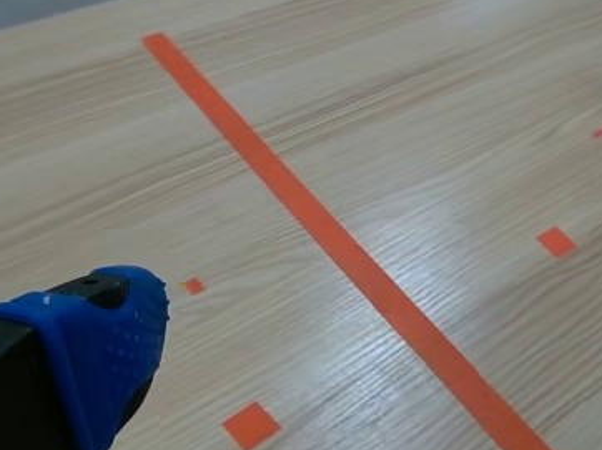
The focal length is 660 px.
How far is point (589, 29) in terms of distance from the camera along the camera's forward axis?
55.3 centimetres

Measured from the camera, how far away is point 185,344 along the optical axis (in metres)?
0.341

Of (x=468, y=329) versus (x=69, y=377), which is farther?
(x=468, y=329)

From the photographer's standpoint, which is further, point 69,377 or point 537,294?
point 537,294

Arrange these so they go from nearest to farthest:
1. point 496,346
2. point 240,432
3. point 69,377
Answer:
point 69,377 → point 240,432 → point 496,346

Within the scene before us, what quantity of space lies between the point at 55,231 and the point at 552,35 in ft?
1.370

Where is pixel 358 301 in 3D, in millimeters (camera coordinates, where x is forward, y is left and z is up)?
(358, -32, -42)

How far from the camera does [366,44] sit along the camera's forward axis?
1.721 ft

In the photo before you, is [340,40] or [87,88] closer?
[87,88]

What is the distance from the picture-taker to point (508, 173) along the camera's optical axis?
0.429 metres

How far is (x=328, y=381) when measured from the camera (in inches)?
12.82

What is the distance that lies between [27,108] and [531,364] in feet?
1.183

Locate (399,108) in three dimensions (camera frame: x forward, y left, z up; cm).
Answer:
(47.3, -7.2, 8.4)

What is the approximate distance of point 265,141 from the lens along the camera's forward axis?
1.459 ft

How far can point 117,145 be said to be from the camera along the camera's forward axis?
44.0 cm

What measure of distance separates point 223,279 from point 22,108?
20.0 centimetres

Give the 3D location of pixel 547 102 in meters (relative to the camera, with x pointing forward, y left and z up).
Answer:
(0.482, -0.186, 0.093)

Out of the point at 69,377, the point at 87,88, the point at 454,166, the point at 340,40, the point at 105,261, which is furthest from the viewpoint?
the point at 340,40

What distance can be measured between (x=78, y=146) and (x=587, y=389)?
1.112 ft

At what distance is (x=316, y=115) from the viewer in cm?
46.5

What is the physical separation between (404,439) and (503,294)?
108 millimetres

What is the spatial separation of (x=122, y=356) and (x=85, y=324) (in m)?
0.011

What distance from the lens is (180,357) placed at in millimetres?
336
